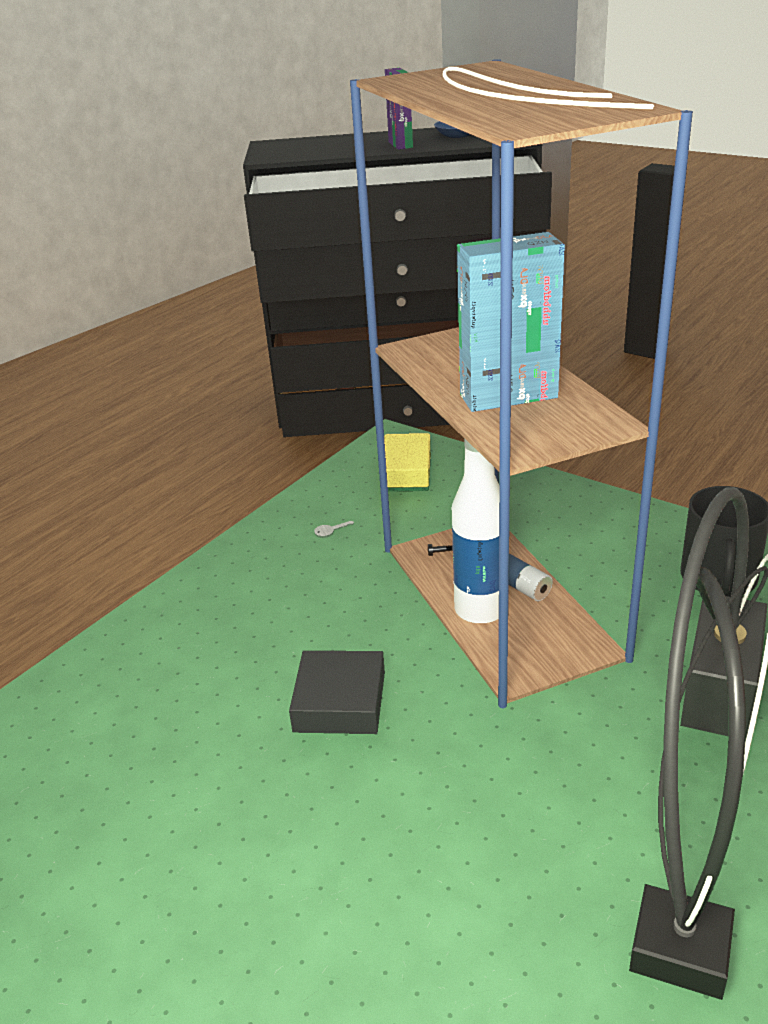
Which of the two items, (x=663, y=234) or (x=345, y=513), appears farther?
(x=663, y=234)

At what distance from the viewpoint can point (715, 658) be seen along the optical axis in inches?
36.38

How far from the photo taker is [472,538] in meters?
1.033

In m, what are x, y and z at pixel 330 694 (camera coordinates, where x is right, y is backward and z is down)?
(-0.054, -0.977, 0.184)

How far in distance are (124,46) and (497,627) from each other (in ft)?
10.085

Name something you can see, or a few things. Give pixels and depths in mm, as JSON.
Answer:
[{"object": "bottle", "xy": [476, 541], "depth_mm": 1033}]

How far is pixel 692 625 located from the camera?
3.537 ft

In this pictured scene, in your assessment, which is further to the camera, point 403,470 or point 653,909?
point 403,470

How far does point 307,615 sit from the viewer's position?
1134 mm

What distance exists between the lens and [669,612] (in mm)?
1099

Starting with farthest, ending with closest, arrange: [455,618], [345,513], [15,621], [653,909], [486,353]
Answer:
1. [15,621]
2. [345,513]
3. [455,618]
4. [486,353]
5. [653,909]

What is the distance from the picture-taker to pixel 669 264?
0.793 metres

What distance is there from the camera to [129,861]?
33.98 inches

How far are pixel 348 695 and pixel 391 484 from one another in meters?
0.430

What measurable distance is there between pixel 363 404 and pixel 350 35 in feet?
7.109

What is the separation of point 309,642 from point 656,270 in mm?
2304

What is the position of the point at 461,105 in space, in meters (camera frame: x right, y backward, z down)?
(0.064, -0.800, -0.335)

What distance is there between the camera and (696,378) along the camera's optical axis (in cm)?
302.7
